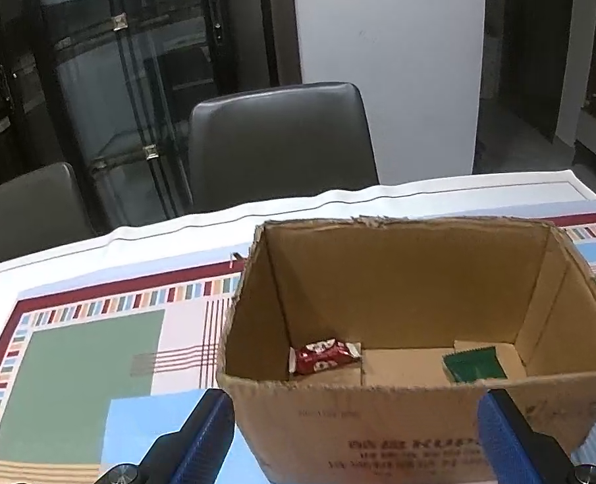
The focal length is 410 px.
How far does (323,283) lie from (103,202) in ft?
4.997

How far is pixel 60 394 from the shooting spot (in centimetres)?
38.7

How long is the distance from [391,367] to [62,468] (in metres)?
0.348

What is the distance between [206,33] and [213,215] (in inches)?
34.77

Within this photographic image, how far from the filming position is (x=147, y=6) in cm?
112.8

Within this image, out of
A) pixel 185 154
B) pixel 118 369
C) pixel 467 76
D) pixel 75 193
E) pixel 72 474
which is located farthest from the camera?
pixel 185 154

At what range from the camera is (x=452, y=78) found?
1.202 meters

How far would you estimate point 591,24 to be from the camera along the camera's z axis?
1.681 metres

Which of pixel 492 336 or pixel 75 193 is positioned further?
pixel 75 193

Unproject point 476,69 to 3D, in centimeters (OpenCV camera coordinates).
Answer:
(57.1, -59.7, 117.9)

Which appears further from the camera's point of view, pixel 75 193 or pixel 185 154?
pixel 185 154

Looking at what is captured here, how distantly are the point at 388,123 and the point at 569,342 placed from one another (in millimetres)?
1166

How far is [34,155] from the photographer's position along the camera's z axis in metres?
1.445

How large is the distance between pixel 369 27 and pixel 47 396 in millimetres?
1210

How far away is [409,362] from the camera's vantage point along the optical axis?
0.356 m

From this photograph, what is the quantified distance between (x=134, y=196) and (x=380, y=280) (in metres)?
1.475

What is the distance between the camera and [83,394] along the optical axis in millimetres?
384

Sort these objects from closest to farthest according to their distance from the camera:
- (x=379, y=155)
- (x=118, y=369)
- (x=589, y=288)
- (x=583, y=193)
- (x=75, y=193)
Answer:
(x=589, y=288), (x=118, y=369), (x=583, y=193), (x=75, y=193), (x=379, y=155)

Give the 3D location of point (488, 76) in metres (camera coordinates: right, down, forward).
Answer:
(1.587, -1.494, 3.033)

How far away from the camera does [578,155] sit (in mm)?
2089

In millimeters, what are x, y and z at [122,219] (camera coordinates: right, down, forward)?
(-764, -111, 1643)

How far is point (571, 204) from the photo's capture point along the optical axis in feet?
1.794

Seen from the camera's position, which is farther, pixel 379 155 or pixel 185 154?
pixel 185 154
